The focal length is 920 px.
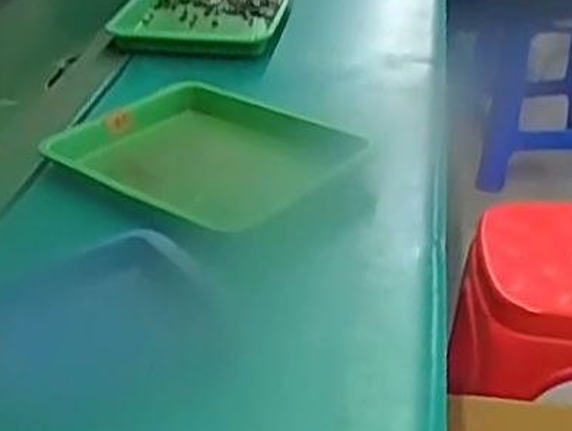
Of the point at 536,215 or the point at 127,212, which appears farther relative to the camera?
the point at 536,215

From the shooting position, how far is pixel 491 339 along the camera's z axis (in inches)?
43.44

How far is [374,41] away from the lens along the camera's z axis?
2.993 ft

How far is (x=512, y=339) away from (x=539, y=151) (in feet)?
3.959

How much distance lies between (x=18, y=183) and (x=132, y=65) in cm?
22.4

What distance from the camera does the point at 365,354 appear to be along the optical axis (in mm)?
507

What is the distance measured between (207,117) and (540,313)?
52.8 cm

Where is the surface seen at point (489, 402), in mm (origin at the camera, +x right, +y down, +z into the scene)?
(236, 216, 1086)

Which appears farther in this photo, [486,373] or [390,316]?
[486,373]

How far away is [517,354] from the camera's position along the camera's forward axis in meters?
1.105

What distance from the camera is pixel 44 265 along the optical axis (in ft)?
1.842

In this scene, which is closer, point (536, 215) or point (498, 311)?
point (498, 311)

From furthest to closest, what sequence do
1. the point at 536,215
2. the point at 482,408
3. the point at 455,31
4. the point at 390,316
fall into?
the point at 455,31 → the point at 536,215 → the point at 482,408 → the point at 390,316

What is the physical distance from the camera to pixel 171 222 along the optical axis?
0.589m

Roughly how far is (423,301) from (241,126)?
255mm

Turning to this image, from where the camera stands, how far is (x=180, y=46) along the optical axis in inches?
34.56

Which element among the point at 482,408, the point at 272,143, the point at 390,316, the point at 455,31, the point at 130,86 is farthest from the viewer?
the point at 455,31

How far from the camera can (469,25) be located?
7.676 feet

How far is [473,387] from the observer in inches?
44.14

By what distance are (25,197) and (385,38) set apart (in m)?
0.440

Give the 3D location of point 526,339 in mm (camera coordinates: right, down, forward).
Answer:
(283, 146, 1100)

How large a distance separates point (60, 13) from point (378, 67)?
19.27 inches

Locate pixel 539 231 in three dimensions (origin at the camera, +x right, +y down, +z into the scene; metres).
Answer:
(0.340, 0.021, 1.244)
